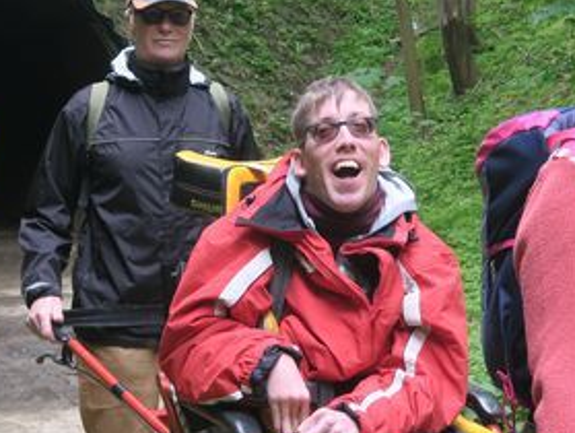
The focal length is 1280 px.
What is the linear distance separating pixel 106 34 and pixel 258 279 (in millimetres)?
11139

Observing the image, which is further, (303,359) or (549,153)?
(303,359)

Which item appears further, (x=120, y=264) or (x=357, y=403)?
(x=120, y=264)

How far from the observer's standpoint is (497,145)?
2.05 m

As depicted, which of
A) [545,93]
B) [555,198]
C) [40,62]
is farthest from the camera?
[40,62]

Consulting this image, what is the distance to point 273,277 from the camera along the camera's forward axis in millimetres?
3495

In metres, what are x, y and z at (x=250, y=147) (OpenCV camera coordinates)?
(-0.14, -0.27, 4.96)

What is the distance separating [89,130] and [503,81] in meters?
10.9

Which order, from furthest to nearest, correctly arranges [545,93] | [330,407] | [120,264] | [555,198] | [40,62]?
[40,62] → [545,93] → [120,264] → [330,407] → [555,198]

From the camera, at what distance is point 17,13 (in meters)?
19.0

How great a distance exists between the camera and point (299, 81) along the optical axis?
16430mm

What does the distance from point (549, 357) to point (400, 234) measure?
69.8 inches

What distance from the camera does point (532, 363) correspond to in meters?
1.84

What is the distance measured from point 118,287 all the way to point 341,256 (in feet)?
4.31

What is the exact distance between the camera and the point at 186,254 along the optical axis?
462 centimetres

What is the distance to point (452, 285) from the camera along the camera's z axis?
3.55 metres

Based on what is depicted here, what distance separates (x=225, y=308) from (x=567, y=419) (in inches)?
72.0

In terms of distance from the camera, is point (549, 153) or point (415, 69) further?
point (415, 69)

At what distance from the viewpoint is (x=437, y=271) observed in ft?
11.7

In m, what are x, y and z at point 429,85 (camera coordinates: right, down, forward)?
(1.83, -1.69, 16.46)

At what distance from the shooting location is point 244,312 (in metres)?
3.46

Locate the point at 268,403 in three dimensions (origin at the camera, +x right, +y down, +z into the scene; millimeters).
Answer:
(-46, 471, 3261)

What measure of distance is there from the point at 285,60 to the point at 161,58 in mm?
12209
